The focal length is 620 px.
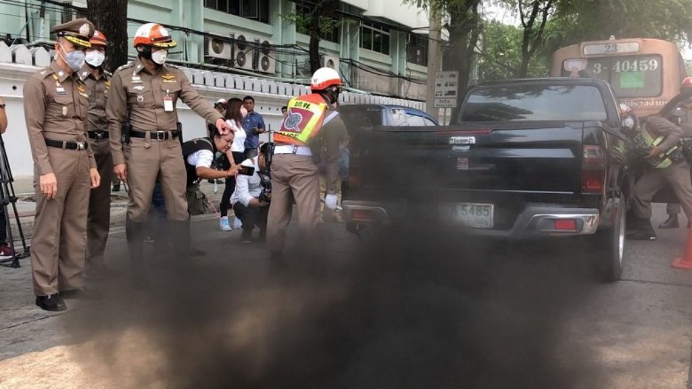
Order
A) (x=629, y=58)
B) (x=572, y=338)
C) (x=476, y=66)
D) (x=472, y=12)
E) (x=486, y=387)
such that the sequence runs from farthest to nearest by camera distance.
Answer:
1. (x=476, y=66)
2. (x=472, y=12)
3. (x=629, y=58)
4. (x=572, y=338)
5. (x=486, y=387)

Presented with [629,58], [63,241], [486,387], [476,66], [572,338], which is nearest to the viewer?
[486,387]

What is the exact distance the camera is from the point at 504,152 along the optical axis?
4.61 m

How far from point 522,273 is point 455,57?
37.6ft

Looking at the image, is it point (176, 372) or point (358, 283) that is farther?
point (358, 283)

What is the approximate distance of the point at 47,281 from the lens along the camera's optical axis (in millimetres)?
4195

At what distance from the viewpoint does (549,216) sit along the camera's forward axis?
4379 millimetres

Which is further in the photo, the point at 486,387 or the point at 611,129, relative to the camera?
the point at 611,129

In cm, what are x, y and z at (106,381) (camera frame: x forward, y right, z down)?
(307, -119, 93)

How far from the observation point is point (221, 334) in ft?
11.6

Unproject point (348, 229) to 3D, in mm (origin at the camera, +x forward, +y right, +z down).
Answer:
(5992, 23, 345)

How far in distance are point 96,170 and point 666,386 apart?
3872 millimetres

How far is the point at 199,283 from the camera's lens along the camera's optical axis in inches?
187

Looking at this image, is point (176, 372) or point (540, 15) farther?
point (540, 15)

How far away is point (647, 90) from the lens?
10773mm

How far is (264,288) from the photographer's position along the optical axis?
4535 millimetres

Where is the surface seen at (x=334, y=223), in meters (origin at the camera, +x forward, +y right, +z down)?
(7.69, -0.14, 0.36)

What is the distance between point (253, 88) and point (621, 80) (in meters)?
8.96

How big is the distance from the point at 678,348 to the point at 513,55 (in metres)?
32.2

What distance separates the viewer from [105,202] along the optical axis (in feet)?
16.7

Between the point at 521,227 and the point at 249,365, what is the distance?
7.67 feet

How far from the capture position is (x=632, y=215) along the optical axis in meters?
7.34

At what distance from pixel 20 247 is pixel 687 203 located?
278 inches
